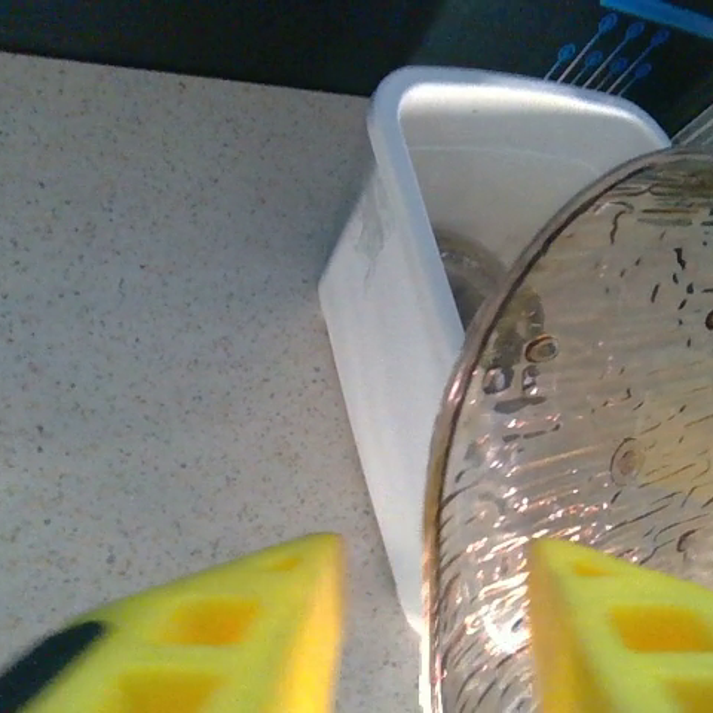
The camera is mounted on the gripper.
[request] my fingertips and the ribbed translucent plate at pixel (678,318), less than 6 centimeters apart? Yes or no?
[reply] No
